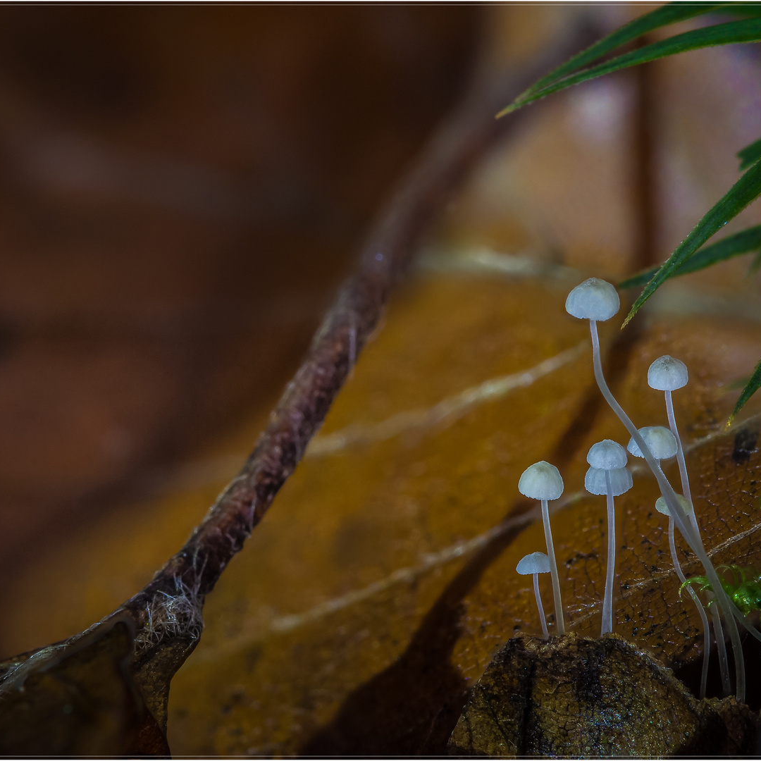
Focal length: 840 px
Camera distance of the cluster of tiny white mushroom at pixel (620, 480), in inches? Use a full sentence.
From the lens, the cluster of tiny white mushroom at pixel (620, 480) is about 1.7in away.
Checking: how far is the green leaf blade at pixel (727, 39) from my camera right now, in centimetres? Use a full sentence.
The distance from the camera to the green leaf blade at pixel (727, 39) is 4.5cm.
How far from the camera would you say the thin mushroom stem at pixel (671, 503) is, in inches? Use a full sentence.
The camera sees the thin mushroom stem at pixel (671, 503) at a depth of 1.7in.
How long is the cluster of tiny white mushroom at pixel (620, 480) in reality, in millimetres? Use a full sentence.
Tip to tip, the cluster of tiny white mushroom at pixel (620, 480) measures about 22mm.
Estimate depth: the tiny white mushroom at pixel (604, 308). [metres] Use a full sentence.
From the viewpoint of this photo, the tiny white mushroom at pixel (604, 308) is 0.043m away.
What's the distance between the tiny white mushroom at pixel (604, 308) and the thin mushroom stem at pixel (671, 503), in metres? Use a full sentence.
The distance from the tiny white mushroom at pixel (604, 308) to the thin mushroom stem at pixel (671, 503) is 0.011m.
